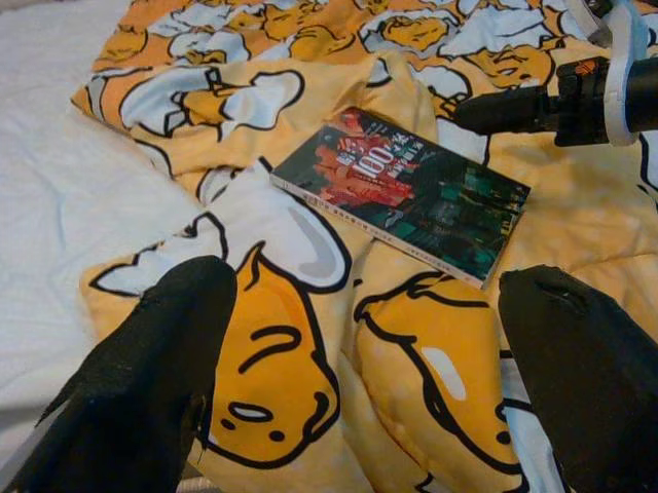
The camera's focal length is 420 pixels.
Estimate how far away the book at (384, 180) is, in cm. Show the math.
Real size ≈ 19.9 cm
Opposite edges: (304, 143), (508, 239)
Size in the image = √((508 − 304)² + (239 − 143)²) = 225 px
Distance = focal length × real size / size in the image = 420 × 19.9 / 225 = 37.1 cm
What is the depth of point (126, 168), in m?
0.499
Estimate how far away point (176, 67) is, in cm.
53.3
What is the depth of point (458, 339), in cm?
27.1
